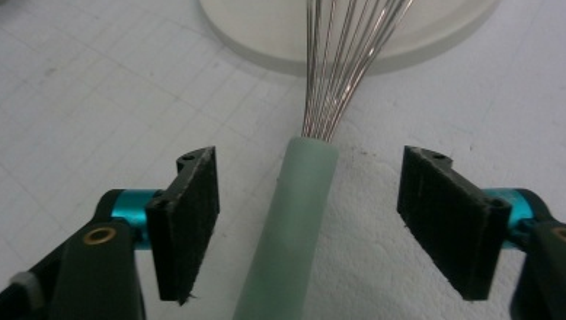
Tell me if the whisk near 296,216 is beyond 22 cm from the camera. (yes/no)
No

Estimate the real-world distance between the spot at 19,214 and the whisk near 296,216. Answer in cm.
16.1 cm

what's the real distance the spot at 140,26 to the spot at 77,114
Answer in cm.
7.8 cm

